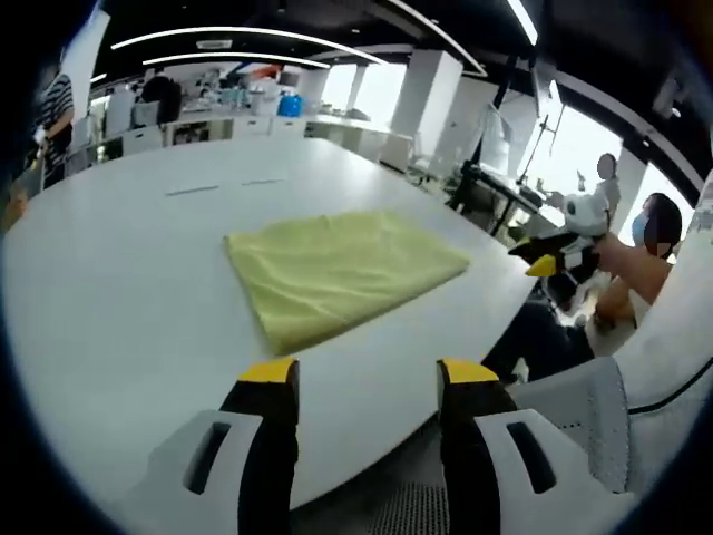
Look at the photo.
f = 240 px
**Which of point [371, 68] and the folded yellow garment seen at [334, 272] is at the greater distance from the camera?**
point [371, 68]

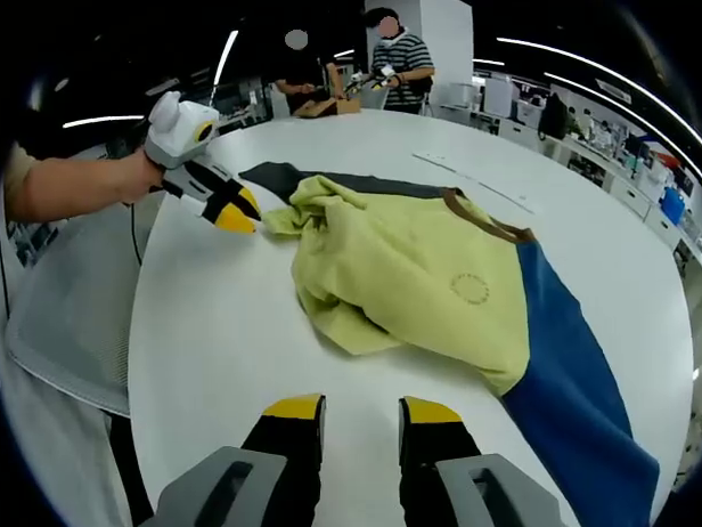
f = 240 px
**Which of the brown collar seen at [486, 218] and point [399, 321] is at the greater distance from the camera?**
brown collar seen at [486, 218]

